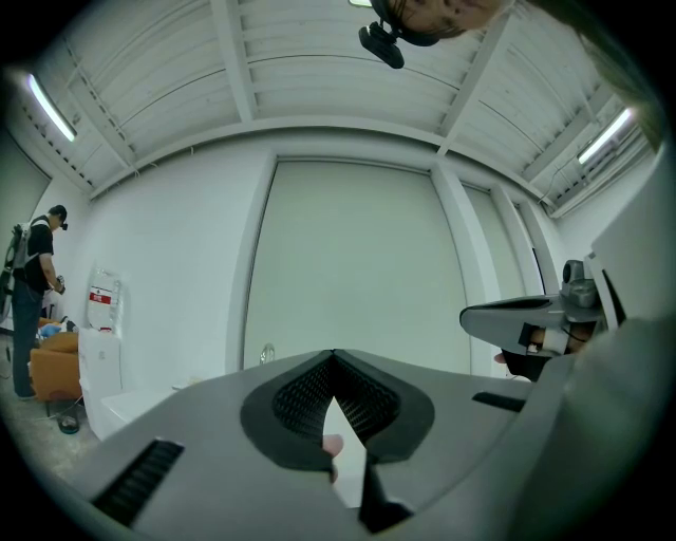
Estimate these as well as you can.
Query: Guess how far the surface at <280, 166> is from the lens.
Options: 298.7 cm | 190.5 cm | 77.4 cm | 121.4 cm
Result: 121.4 cm
Query: Distance between the surface at <301, 166> and the surface at <342, 183> please
Options: 19.0 cm | 88.0 cm | 40.9 cm | 189.0 cm
Result: 40.9 cm
Query: Estimate the camera's range to the surface at <342, 183>.
Options: 118.8 cm | 59.5 cm | 84.0 cm
Result: 118.8 cm
Query: Q: distance between the surface at <298, 186> and the surface at <345, 137>?
Options: 63.6 cm | 31.3 cm
Result: 63.6 cm
